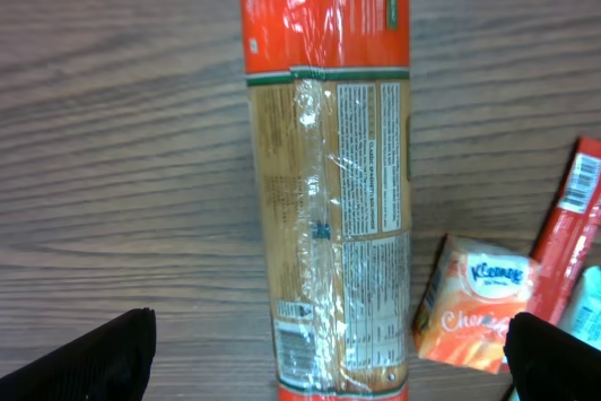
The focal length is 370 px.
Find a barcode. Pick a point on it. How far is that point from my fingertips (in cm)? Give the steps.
Where the fingertips would meet: at (332, 330), depth ≈ 9.5 cm
Barcode: at (583, 179), depth ≈ 20.7 cm
Forward = object depth - fingertip depth = 20.7 - 9.5 = 11.2 cm
Right of the fingertips ≈ 14.3 cm
Down from the fingertips ≈ -4.5 cm
Total distance = √(forward² + right² + down²) = √(11.2² + 14.3² + (-4.5)²) = 18.7 cm
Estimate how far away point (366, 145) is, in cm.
17.5
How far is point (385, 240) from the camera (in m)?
0.191
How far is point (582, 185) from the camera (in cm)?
20.8
